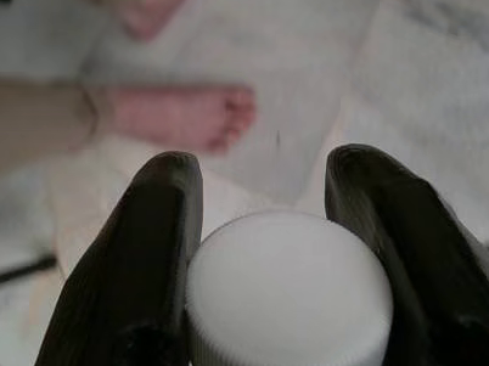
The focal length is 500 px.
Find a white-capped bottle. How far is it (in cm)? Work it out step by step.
Position in the image: (288, 311)
Opposite edges: (187, 316), (392, 316)
Size in the image = 392 - 187 = 205 px
True size ≈ 2.6 cm
Depth = focal length · true size / size in the image = 500 · 2.6 / 205 = 6.3 cm
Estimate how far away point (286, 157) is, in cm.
65.2
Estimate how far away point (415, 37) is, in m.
0.64
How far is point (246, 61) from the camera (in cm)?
67.8
